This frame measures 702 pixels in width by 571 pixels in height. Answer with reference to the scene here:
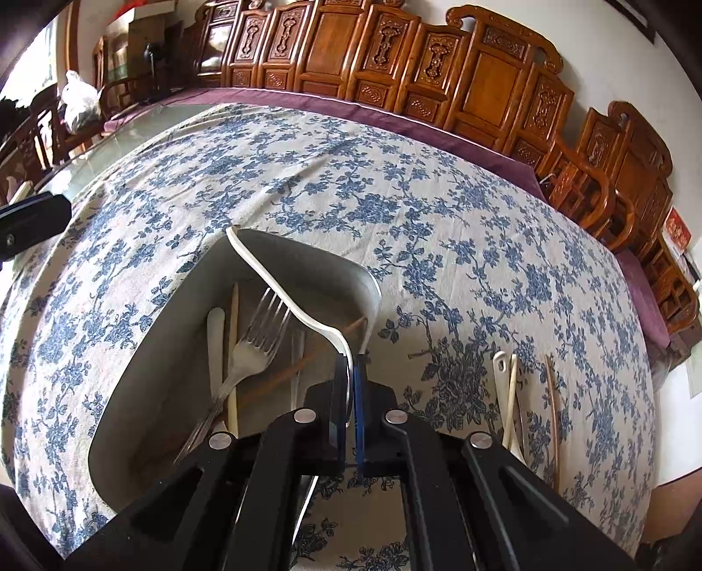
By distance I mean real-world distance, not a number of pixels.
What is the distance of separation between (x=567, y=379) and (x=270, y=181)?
0.423 metres

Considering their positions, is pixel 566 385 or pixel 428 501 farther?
pixel 566 385

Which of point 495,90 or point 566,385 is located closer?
point 566,385

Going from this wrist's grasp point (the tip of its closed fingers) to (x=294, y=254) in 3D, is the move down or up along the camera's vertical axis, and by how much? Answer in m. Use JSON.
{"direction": "up", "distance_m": 0.067}

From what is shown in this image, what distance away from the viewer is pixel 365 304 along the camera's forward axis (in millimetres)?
195

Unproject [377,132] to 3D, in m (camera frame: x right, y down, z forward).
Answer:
(0.054, -0.322, 0.460)

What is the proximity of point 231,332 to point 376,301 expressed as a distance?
0.346 ft

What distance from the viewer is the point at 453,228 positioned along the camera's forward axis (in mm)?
314

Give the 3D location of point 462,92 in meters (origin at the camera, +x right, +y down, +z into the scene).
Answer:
(0.454, -0.819, 0.788)

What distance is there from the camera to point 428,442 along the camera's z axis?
0.217ft

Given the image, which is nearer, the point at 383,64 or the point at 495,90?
the point at 495,90

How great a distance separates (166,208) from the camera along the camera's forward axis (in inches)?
10.23

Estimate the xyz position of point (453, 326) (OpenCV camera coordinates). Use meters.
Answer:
(0.093, 0.027, 0.230)

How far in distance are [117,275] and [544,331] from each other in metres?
0.463

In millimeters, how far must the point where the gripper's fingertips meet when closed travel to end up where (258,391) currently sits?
81

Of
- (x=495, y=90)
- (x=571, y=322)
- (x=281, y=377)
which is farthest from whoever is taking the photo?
(x=495, y=90)

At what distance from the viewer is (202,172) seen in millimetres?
310

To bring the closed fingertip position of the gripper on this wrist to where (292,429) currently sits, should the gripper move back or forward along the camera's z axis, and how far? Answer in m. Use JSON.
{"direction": "back", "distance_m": 0.057}

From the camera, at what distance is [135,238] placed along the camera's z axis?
0.755 feet

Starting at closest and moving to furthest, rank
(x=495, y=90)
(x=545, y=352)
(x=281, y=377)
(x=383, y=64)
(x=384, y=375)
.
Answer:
(x=281, y=377), (x=384, y=375), (x=545, y=352), (x=495, y=90), (x=383, y=64)

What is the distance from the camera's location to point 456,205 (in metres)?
0.346

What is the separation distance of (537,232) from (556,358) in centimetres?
23.7

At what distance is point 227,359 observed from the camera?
175mm

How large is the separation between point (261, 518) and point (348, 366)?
7.7 centimetres

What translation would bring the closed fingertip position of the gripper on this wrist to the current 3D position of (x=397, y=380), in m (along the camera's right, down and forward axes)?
(0.035, 0.026, 0.065)

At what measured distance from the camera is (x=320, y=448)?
7.0cm

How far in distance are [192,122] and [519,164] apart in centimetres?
111.6
